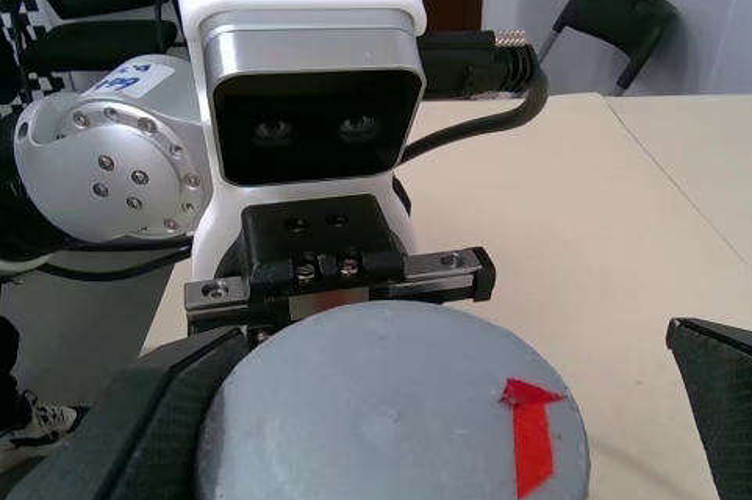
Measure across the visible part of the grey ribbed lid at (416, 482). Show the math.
True size ≈ 4.4 cm
Edge pixels: (197, 482), (588, 482)
Size in the image = 588 − 197 = 391 px
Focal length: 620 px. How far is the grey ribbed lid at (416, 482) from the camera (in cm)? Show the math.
Distance = focal length × true size ÷ size in the image = 620 × 4.4 ÷ 391 = 7.0 cm
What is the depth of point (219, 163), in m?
0.138
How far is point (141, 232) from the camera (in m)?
0.230
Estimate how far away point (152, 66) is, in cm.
21.5
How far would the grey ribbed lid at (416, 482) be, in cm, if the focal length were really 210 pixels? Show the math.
Distance = focal length × true size ÷ size in the image = 210 × 4.4 ÷ 391 = 2.4 cm
